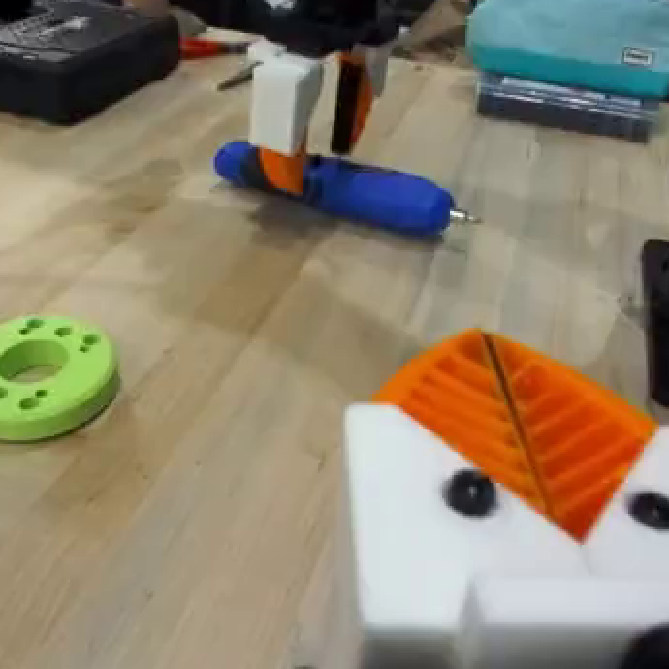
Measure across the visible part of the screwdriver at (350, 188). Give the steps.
Physical span ≈ 23.0 cm
Endpoints: (215, 155), (479, 221)
Apparent span = √((479 - 215)² + (221 - 155)²) = 272 px
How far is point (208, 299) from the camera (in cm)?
48.4
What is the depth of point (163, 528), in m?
0.336
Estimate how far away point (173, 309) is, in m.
0.474
